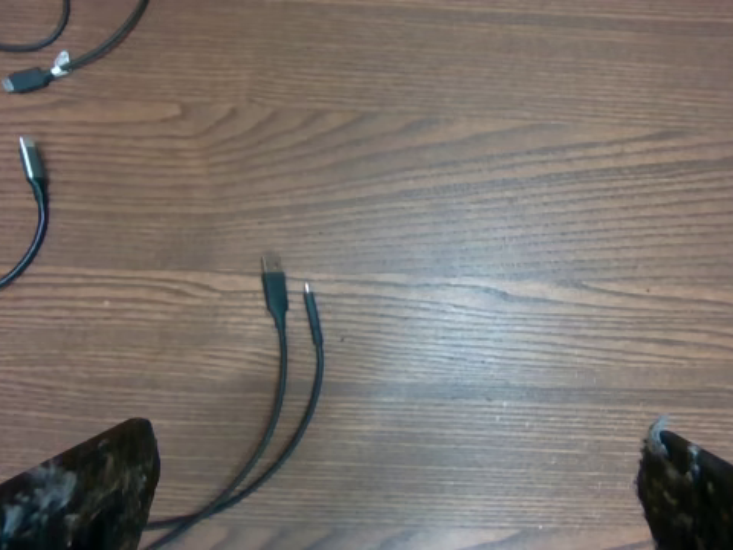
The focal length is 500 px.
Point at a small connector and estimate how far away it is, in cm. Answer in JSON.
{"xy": [274, 277], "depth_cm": 33.4}
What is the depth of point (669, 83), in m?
0.384
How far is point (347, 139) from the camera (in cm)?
35.9
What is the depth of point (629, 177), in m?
0.367
